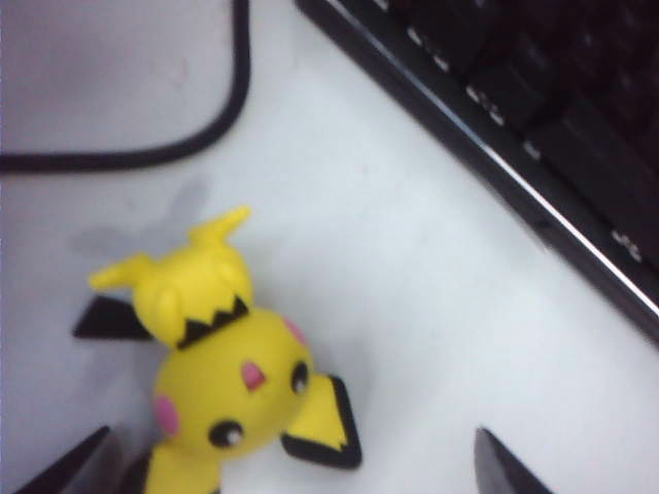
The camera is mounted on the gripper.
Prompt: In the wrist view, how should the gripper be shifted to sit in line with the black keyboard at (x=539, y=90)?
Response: right 65 millimetres and up 54 millimetres

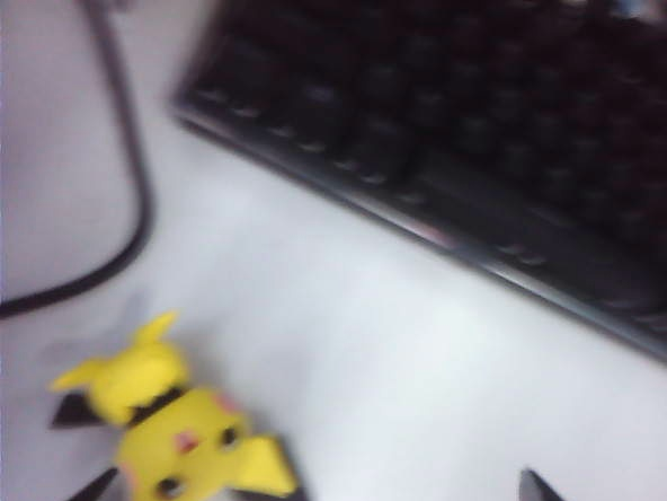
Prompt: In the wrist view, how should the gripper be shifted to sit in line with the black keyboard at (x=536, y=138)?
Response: right 70 millimetres and up 30 millimetres

